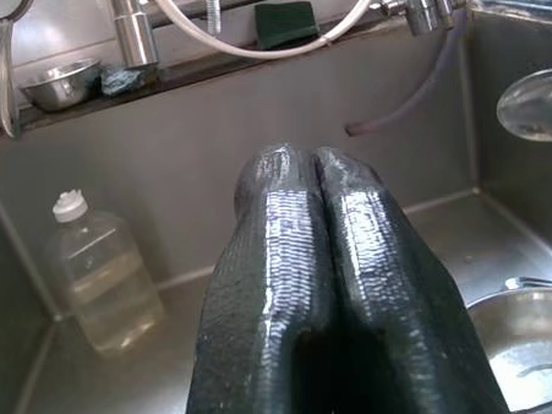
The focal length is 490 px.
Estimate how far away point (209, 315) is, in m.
0.061
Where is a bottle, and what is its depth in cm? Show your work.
Pixel: (99, 273)
Endpoints: (65, 284), (139, 252)
Span in the image = √((139 - 65)² + (284 - 252)²) = 81 px
Real span ≈ 7.5 cm
Distance from the camera = focal length × real span / span in the image = 490 × 7.5 / 81 = 45.4 cm
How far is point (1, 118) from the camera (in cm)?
48.9
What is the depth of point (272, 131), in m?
0.529
